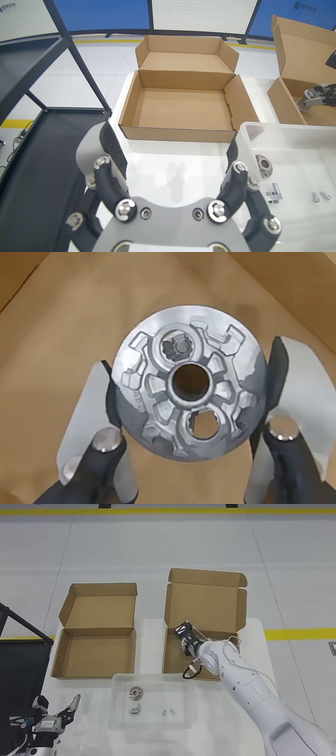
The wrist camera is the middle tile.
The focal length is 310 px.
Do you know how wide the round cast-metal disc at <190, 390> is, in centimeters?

Approximately 5.4 cm.

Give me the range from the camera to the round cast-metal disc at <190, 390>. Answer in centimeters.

Approximately 11.3 cm.

